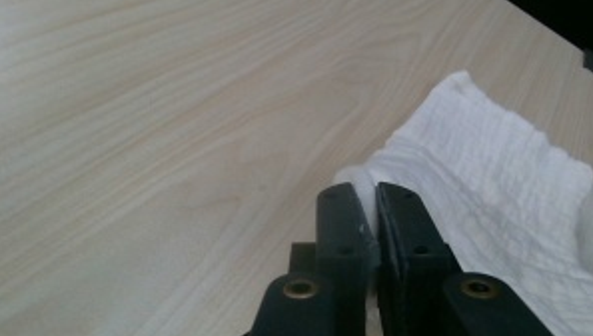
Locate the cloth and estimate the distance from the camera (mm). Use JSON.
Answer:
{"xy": [502, 201], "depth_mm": 244}

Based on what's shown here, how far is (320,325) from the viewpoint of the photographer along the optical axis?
0.200 feet

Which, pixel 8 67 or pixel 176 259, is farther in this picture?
pixel 8 67

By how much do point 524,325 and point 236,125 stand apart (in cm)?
18.9

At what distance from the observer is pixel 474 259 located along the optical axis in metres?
0.21

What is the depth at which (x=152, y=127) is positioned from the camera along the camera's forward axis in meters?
0.21

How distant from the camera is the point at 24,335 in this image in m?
0.14

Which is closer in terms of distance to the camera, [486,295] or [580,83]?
[486,295]

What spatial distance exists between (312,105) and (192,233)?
0.11 m

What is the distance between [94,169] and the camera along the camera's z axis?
189 mm

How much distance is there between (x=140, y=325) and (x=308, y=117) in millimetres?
144

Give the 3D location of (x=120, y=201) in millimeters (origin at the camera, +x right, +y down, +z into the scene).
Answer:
(-73, 14, 184)

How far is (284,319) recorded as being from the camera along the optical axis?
2.47 inches

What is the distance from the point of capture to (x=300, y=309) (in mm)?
65

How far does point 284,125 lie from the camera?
242 mm

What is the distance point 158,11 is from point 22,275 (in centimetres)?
17.5

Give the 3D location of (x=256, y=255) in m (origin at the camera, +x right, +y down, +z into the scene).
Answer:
(-0.017, 0.038, 0.187)

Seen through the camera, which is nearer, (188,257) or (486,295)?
(486,295)
